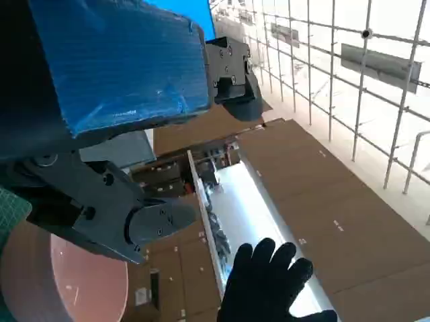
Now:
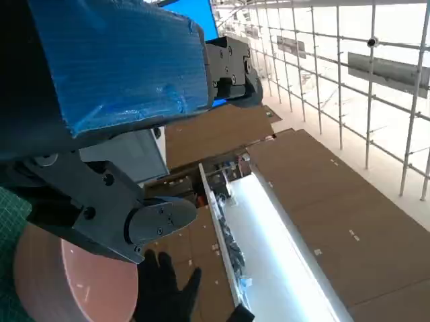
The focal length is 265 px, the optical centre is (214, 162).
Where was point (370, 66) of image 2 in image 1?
[363, 58]
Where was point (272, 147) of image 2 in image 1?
[262, 137]
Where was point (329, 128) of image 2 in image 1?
[319, 119]
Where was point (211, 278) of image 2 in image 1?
[196, 265]
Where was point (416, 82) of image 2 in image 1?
[406, 77]
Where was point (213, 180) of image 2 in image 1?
[201, 168]
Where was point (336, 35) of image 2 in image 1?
[331, 25]
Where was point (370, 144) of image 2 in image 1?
[358, 137]
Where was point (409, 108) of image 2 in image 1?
[398, 102]
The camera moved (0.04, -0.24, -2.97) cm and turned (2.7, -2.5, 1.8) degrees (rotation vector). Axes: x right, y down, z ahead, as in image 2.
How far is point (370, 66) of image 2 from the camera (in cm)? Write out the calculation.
Match in image 1: (363, 58)
Lens distortion: small
With the camera's turn undone = (363, 58) rotated by (-2.7, 2.5, -1.8) degrees = (373, 65)
Disparity in x = 373 - 370 = 3 px, too small to triangulate
Estimated depth ≈ 269.4 cm
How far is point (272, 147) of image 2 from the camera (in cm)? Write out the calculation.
Match in image 1: (262, 137)
Lens distortion: small
With the camera's turn undone = (262, 137) rotated by (-2.7, 2.5, -1.8) degrees = (273, 148)
Disparity in x = 273 - 272 = 1 px, too small to triangulate
Estimated depth ≈ 338.4 cm
